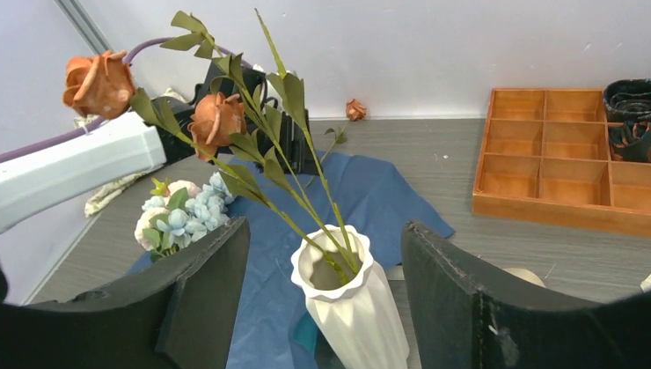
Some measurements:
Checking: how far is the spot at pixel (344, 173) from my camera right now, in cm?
around 69.2 cm

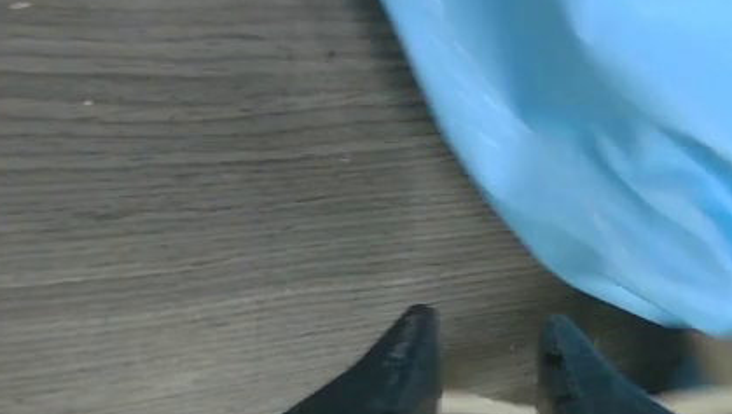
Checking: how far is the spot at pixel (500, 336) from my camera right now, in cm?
around 22.2 cm

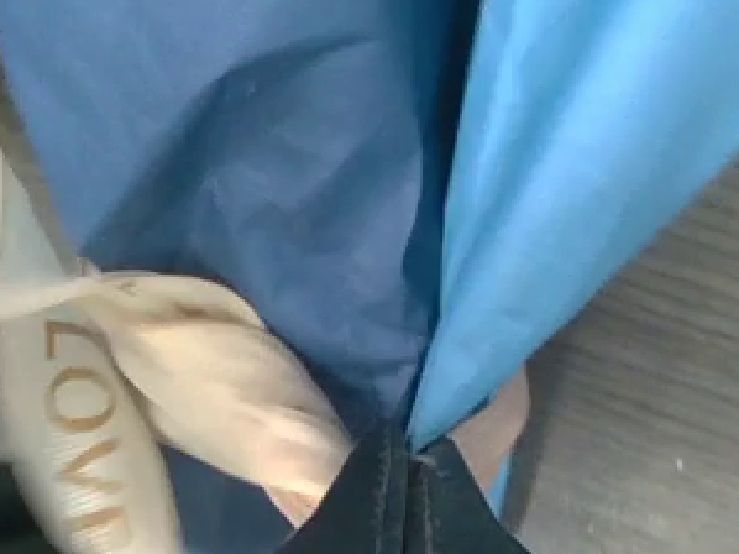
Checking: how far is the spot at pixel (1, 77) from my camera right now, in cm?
around 23.1 cm

